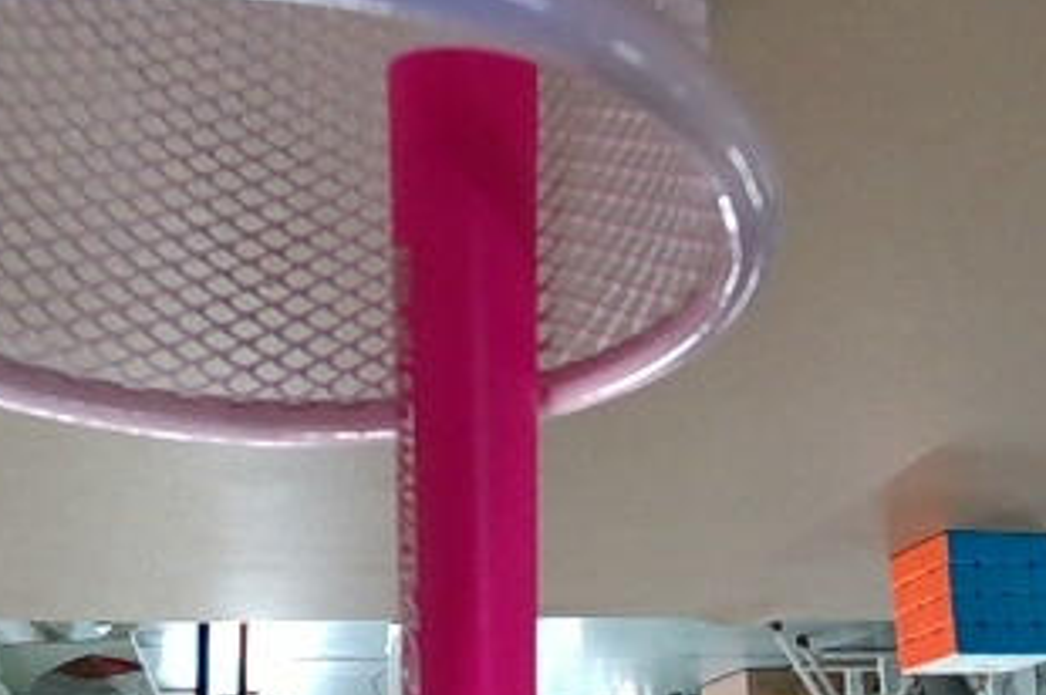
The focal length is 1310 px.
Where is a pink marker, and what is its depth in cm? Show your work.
Location: (467, 534)
Edges: (401, 634), (536, 633)
Size in the image = sqrt((536 - 401)^2 + (634 - 633)^2) = 135 px
Real size ≈ 1.3 cm
Distance = focal length * real size / size in the image = 1310 * 1.3 / 135 = 12.6 cm
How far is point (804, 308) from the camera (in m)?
0.354
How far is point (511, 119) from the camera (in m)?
0.107
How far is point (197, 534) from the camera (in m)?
0.566
